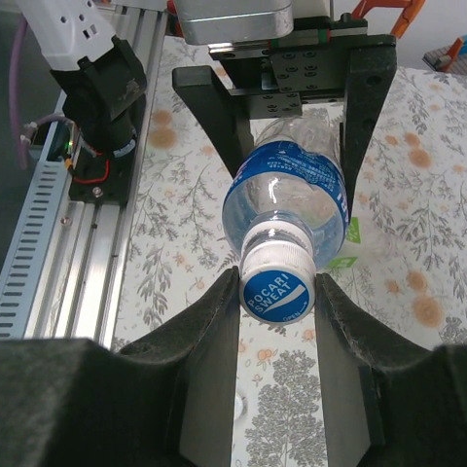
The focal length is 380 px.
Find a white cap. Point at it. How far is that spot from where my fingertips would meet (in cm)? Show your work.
Where the fingertips would meet: at (279, 281), depth ≈ 14.9 cm
White cap: at (276, 291), depth ≈ 12.5 cm
Ahead = object depth − fingertip depth = 12.5 − 14.9 = -2.4 cm
Right of the fingertips ≈ -0.1 cm
Down from the fingertips ≈ 0.0 cm
Total distance = √(ahead² + right² + down²) = √((-2.4)² + (-0.1)² + 0.0²) = 2.4 cm
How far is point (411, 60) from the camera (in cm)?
80.8
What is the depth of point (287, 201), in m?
0.18
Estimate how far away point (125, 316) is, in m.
0.42
